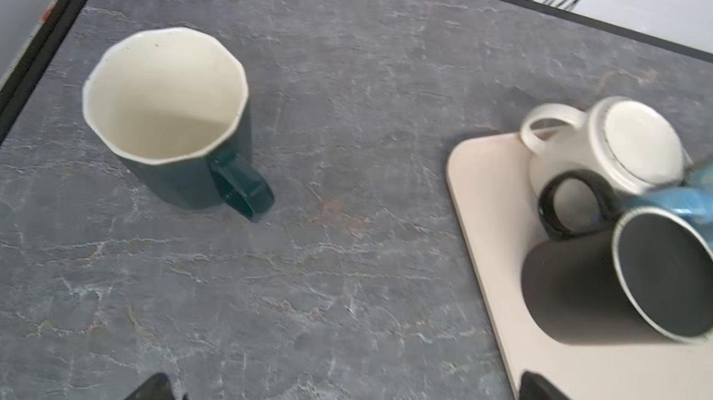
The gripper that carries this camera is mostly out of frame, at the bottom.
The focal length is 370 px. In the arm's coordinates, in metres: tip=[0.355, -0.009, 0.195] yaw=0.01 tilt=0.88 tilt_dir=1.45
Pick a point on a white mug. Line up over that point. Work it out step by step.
White mug: at (624, 142)
Going straight down, the gripper lands at: (303, 366)
Offset right in the image ≈ 0.234 m
Offset up in the image ≈ 0.145 m
Image right, in the arm's axes = (cos(yaw), sin(yaw)) = (cos(0.01), sin(0.01)) = (1.000, 0.010)
Image up, in the arm's axes = (-sin(yaw), cos(yaw)) = (-0.010, 1.000)
Move = offset right × image right + offset up × image up = 0.234 × (1.000, 0.010) + 0.145 × (-0.010, 1.000) = (0.233, 0.147) m
New position = tip + move = (0.355, -0.009) + (0.233, 0.147) = (0.588, 0.138) m
Distance to move = √(0.233² + 0.147²) = 0.275 m
Lined up before moving (within 0.02 m)? 0.275 ≥ 0.02, so no
